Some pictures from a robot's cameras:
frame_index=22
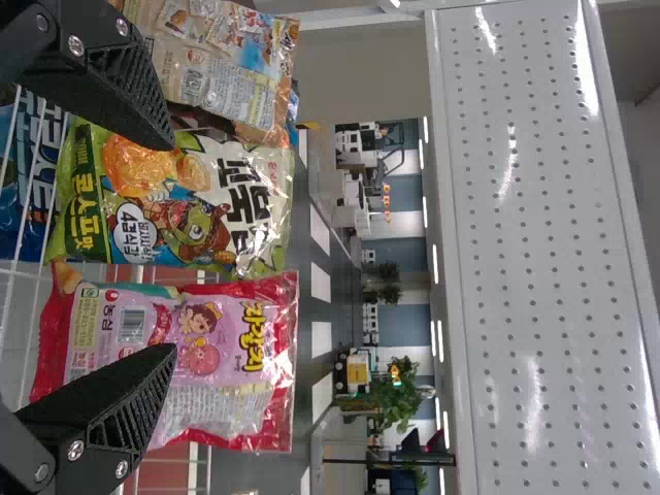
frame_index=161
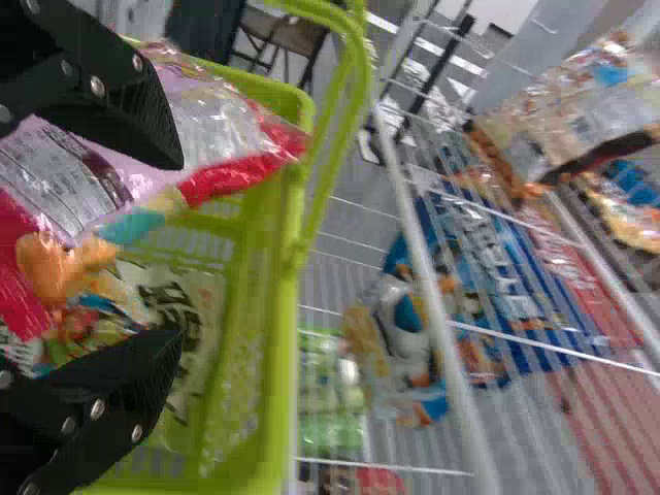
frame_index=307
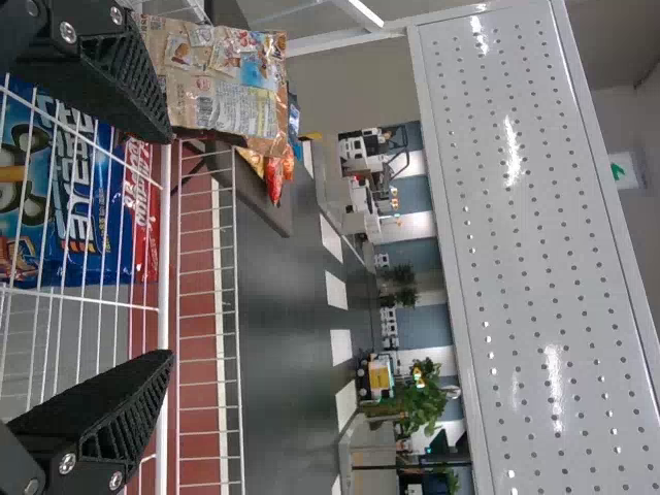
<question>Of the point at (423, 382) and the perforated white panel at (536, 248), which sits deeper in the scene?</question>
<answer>point at (423, 382)</answer>
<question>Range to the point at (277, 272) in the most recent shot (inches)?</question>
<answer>165.8</answer>
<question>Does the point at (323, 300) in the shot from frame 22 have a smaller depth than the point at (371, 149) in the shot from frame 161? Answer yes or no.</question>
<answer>No.</answer>
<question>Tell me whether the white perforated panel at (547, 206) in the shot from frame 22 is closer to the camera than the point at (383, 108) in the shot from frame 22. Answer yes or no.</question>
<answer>Yes.</answer>
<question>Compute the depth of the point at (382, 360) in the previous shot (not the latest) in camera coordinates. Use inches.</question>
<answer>19.7</answer>
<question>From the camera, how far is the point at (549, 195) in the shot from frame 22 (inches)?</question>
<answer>16.3</answer>
